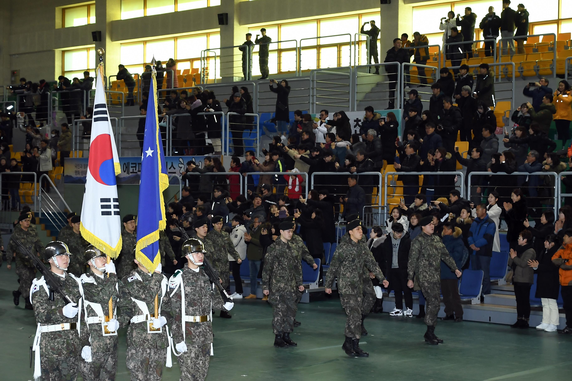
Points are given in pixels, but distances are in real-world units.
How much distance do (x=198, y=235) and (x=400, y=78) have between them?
29.3 feet

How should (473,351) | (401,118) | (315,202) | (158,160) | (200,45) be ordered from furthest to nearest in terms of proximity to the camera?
(200,45) → (401,118) → (315,202) → (473,351) → (158,160)

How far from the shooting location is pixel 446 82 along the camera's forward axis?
58.8 ft

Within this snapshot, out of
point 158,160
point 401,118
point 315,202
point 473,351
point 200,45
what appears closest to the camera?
point 158,160

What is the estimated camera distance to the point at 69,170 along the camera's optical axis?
910 inches

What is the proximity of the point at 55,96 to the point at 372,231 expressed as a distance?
732 inches

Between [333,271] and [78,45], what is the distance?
2712cm

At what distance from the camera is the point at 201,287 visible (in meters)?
8.16

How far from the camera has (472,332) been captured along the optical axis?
12.5 meters

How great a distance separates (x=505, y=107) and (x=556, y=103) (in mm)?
2210

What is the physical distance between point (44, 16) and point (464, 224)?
28839mm

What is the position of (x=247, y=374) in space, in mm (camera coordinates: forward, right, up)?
(9609, -517, -2450)

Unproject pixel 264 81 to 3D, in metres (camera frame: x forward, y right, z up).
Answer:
(24.27, -0.72, 3.67)

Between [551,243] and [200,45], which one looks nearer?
[551,243]

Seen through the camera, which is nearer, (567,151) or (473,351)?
(473,351)

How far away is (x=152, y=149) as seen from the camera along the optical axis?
8547mm

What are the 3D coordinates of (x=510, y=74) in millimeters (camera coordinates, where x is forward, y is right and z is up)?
(20359, 6344, 3262)

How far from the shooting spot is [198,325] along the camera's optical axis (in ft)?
26.5

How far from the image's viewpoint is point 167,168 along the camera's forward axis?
806 inches

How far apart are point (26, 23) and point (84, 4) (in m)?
3.83

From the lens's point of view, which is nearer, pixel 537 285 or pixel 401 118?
pixel 537 285

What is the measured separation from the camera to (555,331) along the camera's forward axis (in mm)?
12445

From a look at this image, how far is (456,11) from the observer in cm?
2522
